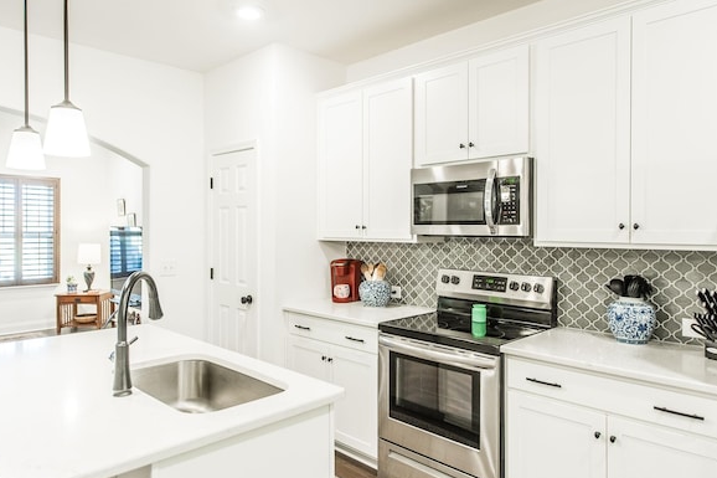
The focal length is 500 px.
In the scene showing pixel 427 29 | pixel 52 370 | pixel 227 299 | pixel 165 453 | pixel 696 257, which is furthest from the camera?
pixel 227 299

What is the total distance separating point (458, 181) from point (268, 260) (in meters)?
1.45

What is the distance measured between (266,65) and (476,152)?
1.68 metres

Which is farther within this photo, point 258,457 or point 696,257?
point 696,257

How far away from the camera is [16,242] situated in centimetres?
683

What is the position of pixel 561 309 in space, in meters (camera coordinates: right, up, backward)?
(1.11, -0.39, -2.71)

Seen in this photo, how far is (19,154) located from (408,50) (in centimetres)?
247

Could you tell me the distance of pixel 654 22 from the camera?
212 centimetres

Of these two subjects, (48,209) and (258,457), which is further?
(48,209)

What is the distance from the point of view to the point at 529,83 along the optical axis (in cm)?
251

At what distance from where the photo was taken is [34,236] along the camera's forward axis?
7.00 metres

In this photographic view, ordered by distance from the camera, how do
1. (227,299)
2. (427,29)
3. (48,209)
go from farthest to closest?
1. (48,209)
2. (227,299)
3. (427,29)

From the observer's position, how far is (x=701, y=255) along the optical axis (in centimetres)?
227

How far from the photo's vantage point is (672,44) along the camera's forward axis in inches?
81.5

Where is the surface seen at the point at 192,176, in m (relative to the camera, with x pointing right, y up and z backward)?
(-1.34, 0.50, -4.02)

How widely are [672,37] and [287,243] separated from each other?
8.14 ft

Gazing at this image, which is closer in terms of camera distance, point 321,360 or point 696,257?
point 696,257

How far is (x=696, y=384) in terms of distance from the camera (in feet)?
5.80

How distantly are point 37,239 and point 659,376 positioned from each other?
771cm

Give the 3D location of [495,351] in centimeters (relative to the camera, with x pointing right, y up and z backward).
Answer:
(63, -52, -229)

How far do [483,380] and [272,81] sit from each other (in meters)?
2.39

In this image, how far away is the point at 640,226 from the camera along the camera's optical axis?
2.16 m

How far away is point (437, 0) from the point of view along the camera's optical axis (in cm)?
278
